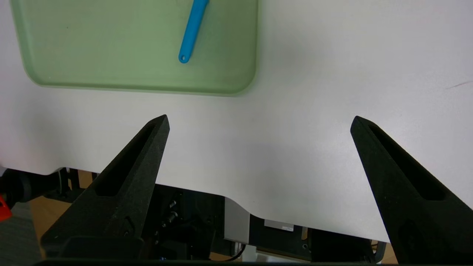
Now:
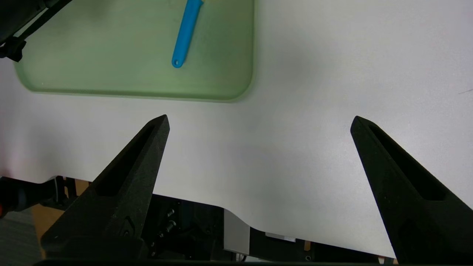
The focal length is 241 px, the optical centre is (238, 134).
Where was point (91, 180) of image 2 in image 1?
[96, 171]
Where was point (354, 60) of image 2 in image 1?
[350, 56]
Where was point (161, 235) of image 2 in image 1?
[163, 225]
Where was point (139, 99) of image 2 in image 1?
[145, 92]
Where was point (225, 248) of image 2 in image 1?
[225, 237]
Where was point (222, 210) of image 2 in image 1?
[223, 198]
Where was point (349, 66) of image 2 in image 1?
[346, 62]
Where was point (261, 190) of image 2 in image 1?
[261, 180]
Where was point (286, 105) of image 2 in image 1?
[286, 98]
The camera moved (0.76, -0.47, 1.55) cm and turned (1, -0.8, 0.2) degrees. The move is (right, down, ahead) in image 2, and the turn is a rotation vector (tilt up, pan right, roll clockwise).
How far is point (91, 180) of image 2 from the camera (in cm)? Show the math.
Same point in image 1: (96, 171)
Lens distortion: small
With the camera's turn undone = (96, 171) rotated by (-1, 0.8, -0.2) degrees = (100, 175)
Shift in x = 100 - 91 = 9 px, too small to triangulate
Depth by eye ~ 38.7 cm
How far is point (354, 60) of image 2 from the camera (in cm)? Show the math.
Same point in image 1: (350, 56)
Lens distortion: small
With the camera's turn undone = (350, 56) rotated by (-1, 0.8, -0.2) degrees = (353, 60)
Shift in x = 353 - 354 = -1 px, too small to triangulate
Depth by eye ~ 23.6 cm
